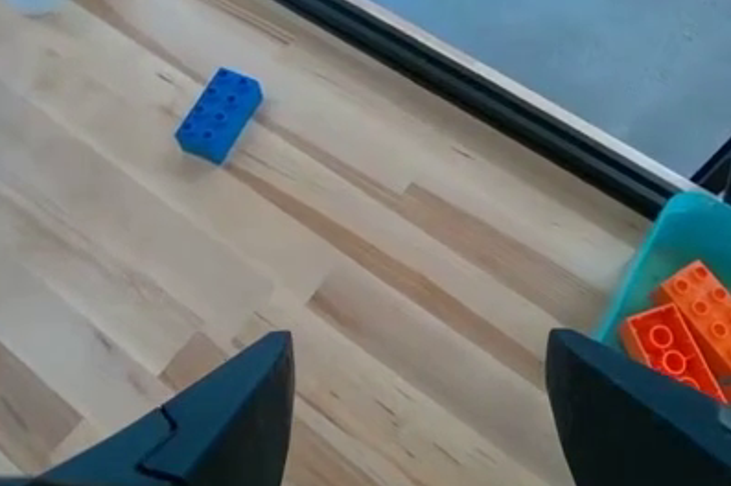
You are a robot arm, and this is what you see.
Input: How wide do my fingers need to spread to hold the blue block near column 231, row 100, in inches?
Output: 1.4
